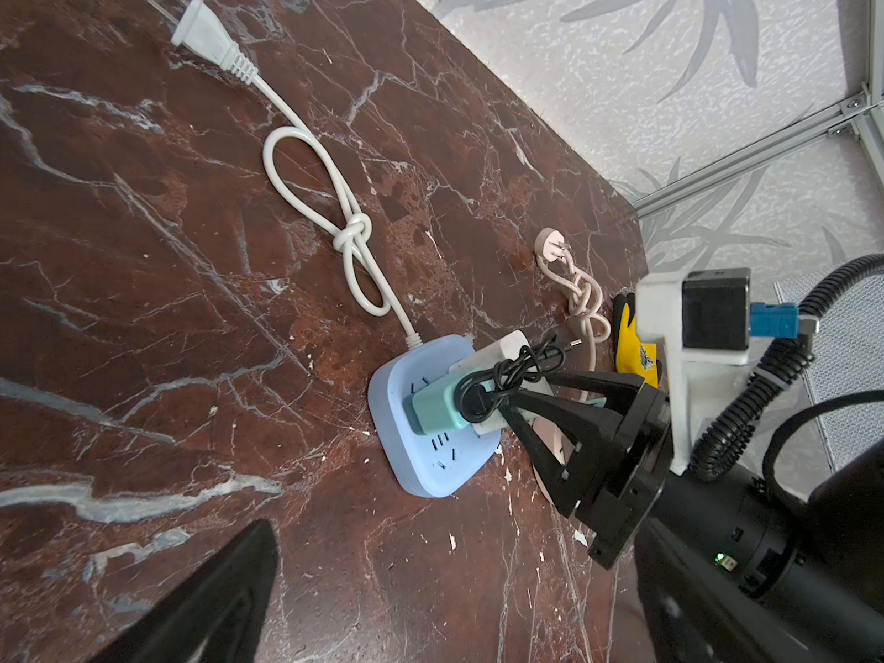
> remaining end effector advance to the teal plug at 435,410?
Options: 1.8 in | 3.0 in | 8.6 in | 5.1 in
5.1 in
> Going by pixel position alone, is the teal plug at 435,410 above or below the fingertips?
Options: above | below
above
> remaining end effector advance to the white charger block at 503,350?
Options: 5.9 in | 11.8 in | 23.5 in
5.9 in
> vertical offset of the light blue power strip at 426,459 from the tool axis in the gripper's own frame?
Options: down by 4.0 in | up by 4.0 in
down by 4.0 in
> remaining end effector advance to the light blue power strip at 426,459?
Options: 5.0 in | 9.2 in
5.0 in
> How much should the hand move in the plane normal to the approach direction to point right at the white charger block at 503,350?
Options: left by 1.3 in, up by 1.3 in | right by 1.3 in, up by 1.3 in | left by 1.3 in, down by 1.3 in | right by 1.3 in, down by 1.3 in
right by 1.3 in, down by 1.3 in
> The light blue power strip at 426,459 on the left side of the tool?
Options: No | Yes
Yes
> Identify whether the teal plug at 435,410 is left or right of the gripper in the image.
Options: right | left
left
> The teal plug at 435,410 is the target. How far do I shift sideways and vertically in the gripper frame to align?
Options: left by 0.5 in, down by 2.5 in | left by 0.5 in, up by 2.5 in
left by 0.5 in, down by 2.5 in
